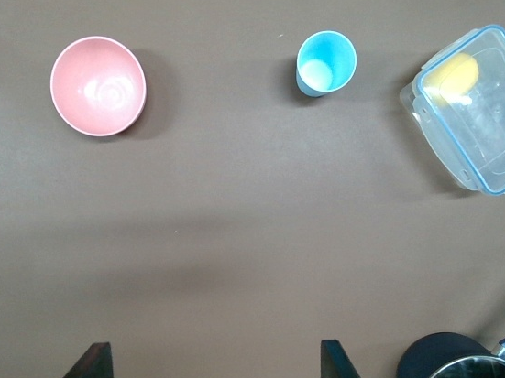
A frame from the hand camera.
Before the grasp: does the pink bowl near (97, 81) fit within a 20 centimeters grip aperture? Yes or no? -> yes
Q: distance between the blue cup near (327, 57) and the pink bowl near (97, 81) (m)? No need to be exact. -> roughly 0.34 meters
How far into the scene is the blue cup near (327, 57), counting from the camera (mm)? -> roughly 507 millimeters
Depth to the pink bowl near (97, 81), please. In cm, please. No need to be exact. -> roughly 53 centimeters
